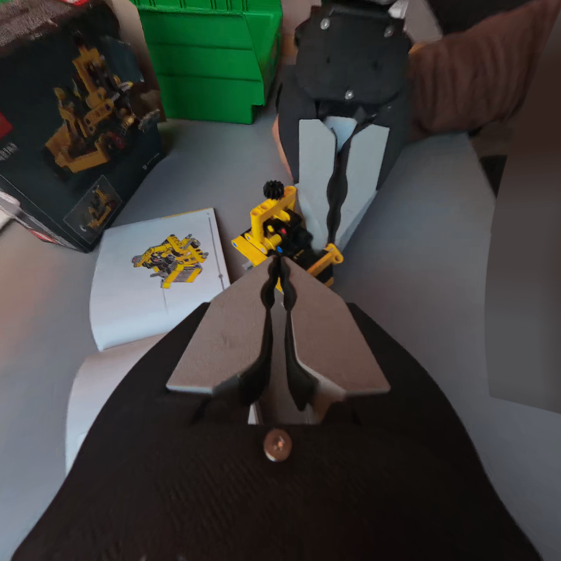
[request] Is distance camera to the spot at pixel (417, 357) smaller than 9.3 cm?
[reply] Nope.
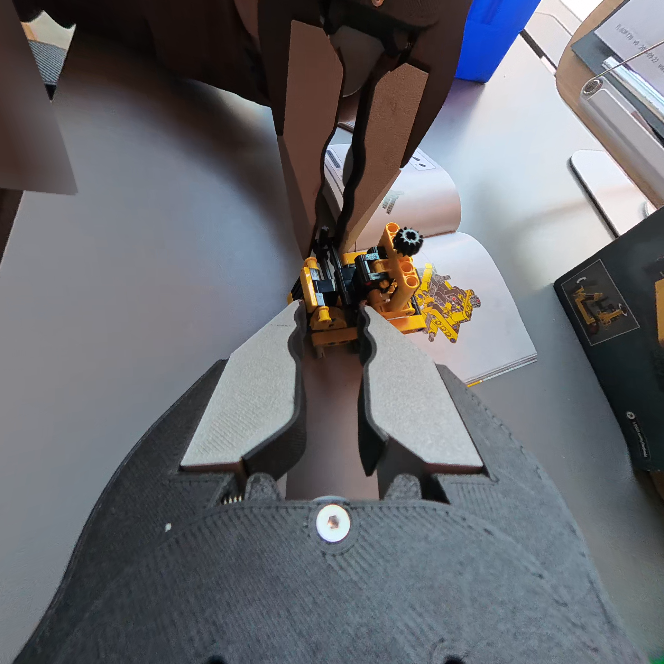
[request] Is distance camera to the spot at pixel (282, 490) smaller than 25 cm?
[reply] Yep.
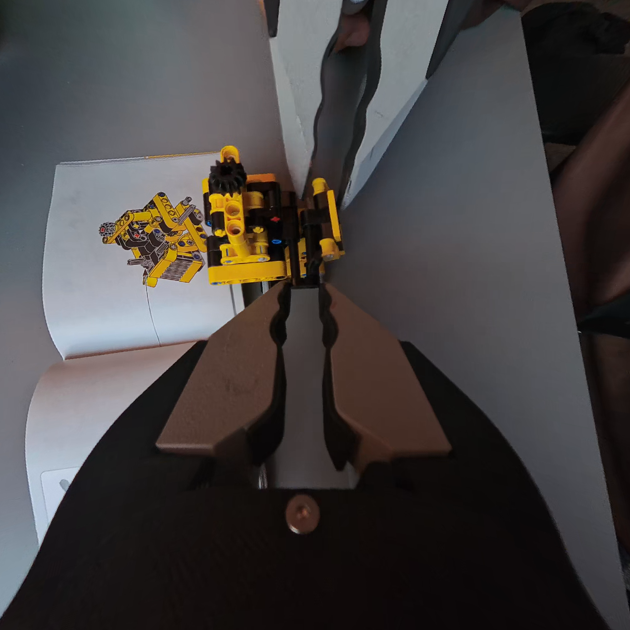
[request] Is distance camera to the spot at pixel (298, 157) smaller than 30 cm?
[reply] Yep.
